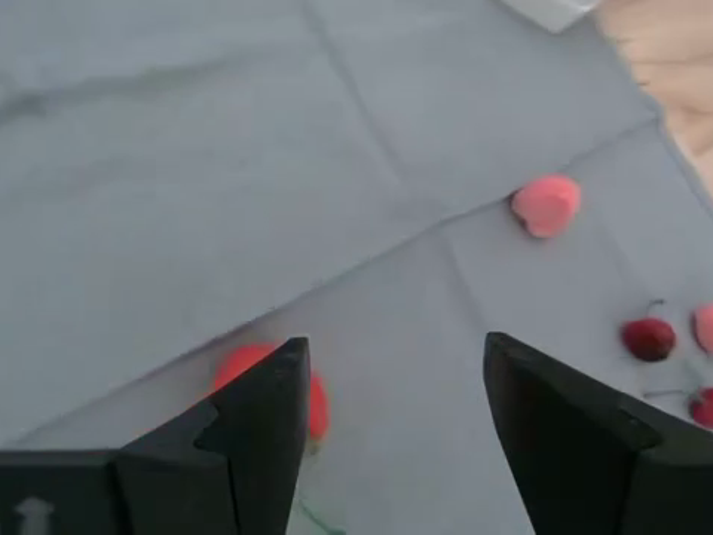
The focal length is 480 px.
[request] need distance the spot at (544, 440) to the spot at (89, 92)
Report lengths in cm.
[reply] About 19.9 centimeters apart.
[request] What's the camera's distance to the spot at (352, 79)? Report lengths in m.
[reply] Maybe 0.244 meters.
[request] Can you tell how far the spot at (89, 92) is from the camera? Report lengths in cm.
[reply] 18.7 centimeters.
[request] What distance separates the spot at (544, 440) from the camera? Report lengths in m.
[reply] It's roughly 0.079 meters from the lens.
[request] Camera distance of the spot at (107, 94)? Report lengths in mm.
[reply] The spot at (107, 94) sits about 190 millimeters away.
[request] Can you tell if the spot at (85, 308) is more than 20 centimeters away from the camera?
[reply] no
